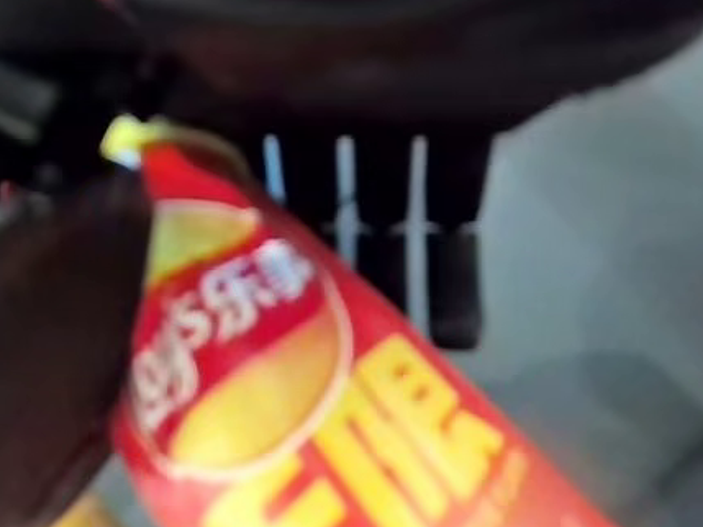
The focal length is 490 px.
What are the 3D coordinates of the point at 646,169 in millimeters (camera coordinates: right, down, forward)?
(147, -47, 239)

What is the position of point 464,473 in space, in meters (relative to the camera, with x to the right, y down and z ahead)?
(0.017, 0.031, 0.074)

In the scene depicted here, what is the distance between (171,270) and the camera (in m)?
0.080

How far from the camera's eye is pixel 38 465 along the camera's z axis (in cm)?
7.5

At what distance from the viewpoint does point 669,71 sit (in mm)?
238

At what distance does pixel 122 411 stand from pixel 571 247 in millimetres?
225

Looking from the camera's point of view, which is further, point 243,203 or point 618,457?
point 618,457

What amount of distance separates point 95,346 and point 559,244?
228 mm

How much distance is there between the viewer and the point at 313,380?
0.254ft

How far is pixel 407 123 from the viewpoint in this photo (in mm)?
81

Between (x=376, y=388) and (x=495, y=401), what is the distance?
196 mm

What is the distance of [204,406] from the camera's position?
0.077 meters

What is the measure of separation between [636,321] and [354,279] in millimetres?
208

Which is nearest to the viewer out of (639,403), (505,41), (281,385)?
(505,41)

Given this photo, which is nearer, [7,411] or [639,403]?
[7,411]

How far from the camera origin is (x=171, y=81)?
0.065 m

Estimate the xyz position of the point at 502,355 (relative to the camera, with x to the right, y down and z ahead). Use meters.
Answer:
(0.077, 0.047, 0.254)

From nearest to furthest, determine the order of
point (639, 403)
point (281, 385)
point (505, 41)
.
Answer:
point (505, 41), point (281, 385), point (639, 403)

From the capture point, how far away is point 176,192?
82 mm

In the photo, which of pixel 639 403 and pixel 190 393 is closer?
pixel 190 393

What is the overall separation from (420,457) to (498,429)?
0.014 meters

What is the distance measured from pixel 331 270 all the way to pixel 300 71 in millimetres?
34

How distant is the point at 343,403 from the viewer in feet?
0.251
